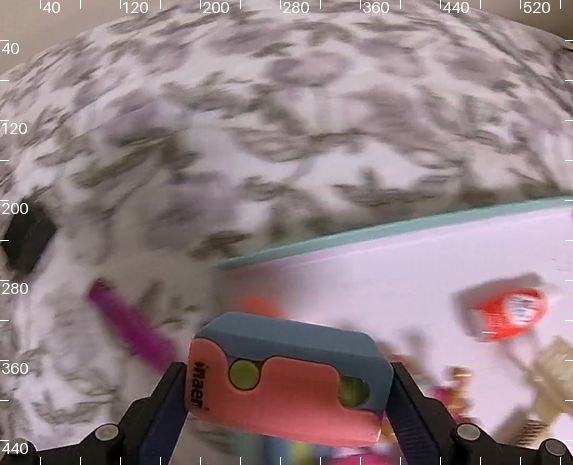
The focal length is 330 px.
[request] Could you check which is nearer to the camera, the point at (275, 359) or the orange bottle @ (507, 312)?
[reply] The point at (275, 359) sits closer.
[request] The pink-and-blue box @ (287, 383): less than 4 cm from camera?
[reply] no
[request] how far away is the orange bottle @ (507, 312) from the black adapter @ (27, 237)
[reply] Somewhere around 33.7 cm.
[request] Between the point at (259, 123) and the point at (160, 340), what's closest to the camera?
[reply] Going with the point at (160, 340).
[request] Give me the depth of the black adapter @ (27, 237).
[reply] Maybe 19.7 cm.
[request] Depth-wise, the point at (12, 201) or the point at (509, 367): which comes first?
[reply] The point at (509, 367) is nearer the lens.
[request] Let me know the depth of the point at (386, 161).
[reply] Looks like 21.2 cm.
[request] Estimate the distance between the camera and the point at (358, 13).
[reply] 27.4 cm, roughly.
